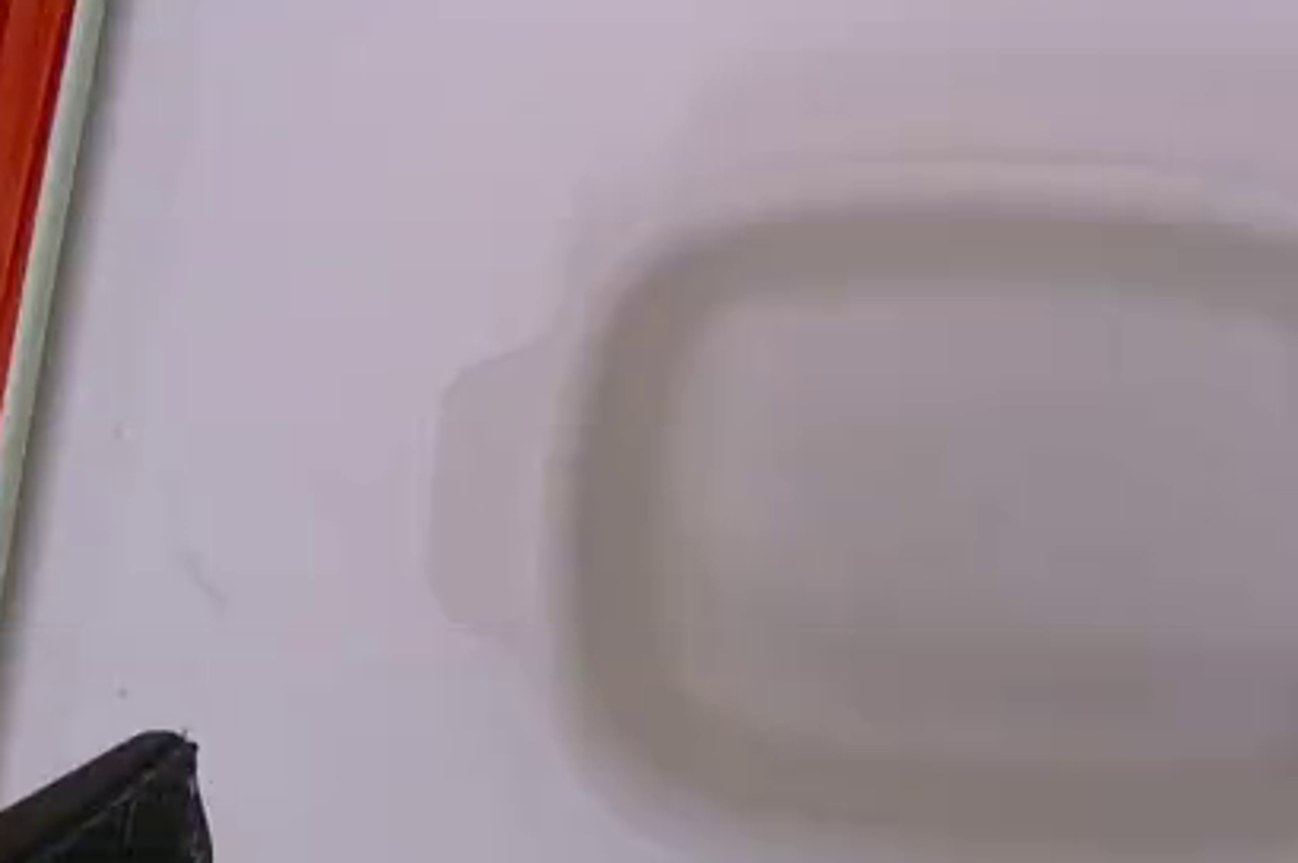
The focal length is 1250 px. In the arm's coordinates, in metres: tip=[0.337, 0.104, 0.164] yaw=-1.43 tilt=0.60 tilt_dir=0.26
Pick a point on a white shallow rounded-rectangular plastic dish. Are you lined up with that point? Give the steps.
White shallow rounded-rectangular plastic dish: pixel (1004, 483)
Where the gripper would land, going straight down: (884, 610)
Error right in the picture ≈ 0.028 m
Error up in the picture ≈ 0.028 m
Picture right, in the arm's axes = (cos(yaw), sin(yaw)) = (cos(-1.43), sin(-1.43)) = (0.140, -0.990)
Picture up, in the arm's axes = (-sin(yaw), cos(yaw)) = (0.990, 0.140)
Move = error right · picture right + error up · picture up = 0.028 · (0.140, -0.990) + 0.028 · (0.990, 0.140) = (0.032, -0.024) m
Target = tip + move = (0.337, 0.104) + (0.032, -0.024) = (0.369, 0.080) m
Distance to move = √(0.032² + (-0.024)²) = 0.040 m
Lined up (within 0.02 m)? 0.040 ≥ 0.02, so no
